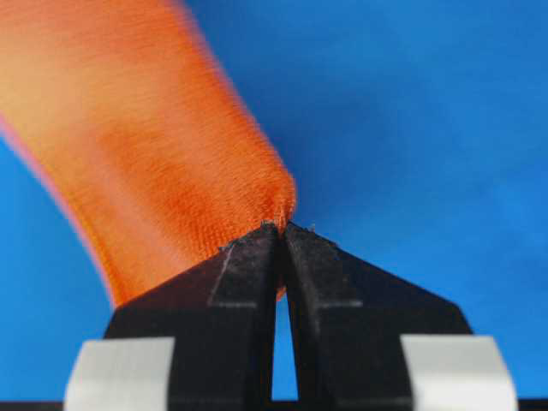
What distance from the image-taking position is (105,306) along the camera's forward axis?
28.2cm

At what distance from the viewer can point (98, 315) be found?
28.1cm

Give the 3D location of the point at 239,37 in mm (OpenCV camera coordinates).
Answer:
(-17, -98, 308)

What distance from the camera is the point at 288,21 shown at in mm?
309

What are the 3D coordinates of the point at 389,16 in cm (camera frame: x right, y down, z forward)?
(6.5, -10.8, 30.6)

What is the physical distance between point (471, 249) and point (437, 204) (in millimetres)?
29

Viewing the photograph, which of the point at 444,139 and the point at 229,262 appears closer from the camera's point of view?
the point at 229,262

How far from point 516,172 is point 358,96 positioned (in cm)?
9.3

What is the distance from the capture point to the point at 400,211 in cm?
29.2

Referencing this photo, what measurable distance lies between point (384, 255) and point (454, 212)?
0.142 ft

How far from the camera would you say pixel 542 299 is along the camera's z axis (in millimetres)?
285

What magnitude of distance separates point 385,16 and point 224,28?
0.292 feet

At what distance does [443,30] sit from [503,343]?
0.556ft

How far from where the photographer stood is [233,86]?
30.4cm

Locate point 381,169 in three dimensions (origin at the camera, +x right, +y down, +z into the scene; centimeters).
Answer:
(5.9, -2.3, 29.4)

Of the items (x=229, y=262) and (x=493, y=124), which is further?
(x=493, y=124)

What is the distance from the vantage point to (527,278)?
0.941 ft

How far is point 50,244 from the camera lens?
0.937 ft

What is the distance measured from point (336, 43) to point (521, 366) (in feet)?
0.643

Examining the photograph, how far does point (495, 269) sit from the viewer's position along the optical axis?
11.33 inches
